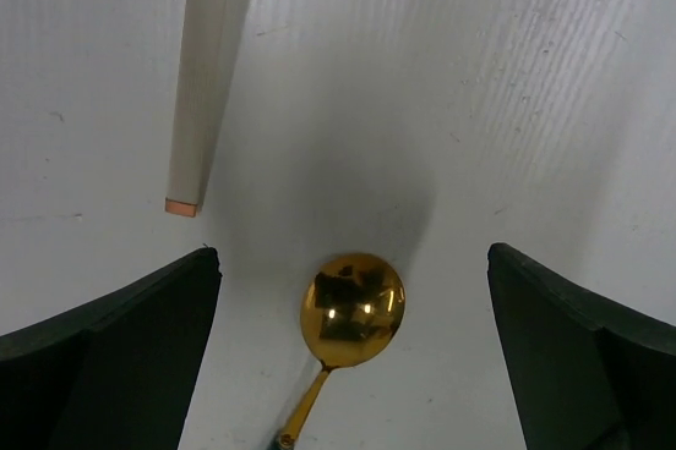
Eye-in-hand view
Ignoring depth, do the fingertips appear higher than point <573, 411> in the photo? yes
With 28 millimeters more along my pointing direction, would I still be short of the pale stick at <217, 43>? yes
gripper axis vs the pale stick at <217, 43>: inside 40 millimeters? no
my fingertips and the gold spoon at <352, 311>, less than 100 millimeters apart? yes
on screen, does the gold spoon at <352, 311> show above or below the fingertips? below
